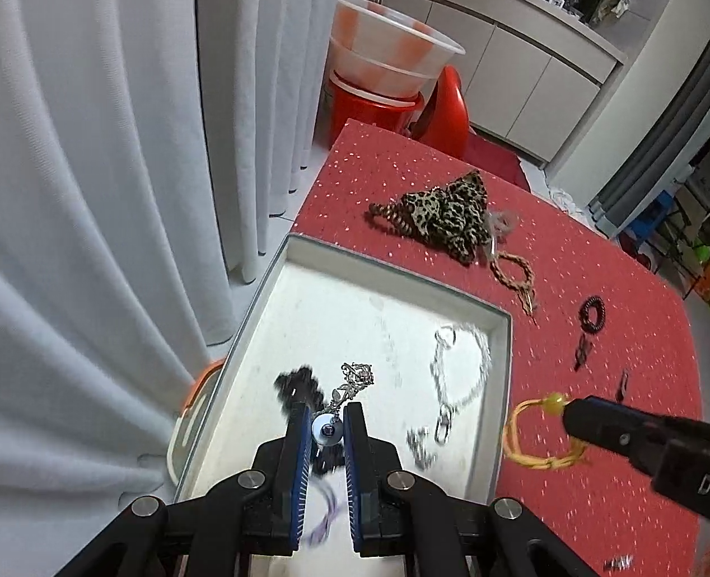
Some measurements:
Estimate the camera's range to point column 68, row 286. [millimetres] Approximately 228 mm.
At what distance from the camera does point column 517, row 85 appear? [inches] Approximately 50.9 in.
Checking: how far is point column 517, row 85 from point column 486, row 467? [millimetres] Approximately 1661 mm.
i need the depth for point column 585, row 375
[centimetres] Approximately 32.5 cm.
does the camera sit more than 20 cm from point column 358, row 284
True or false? True.
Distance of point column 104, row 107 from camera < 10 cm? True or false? False.
